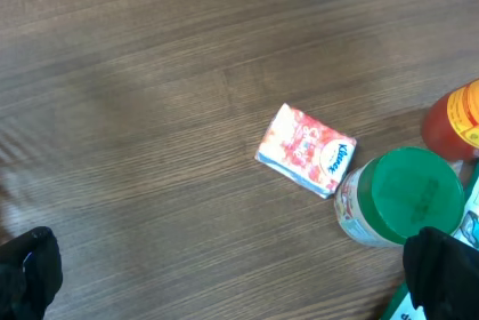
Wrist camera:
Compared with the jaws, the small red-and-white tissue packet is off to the right.
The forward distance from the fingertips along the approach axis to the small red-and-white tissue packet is 7.9 in.
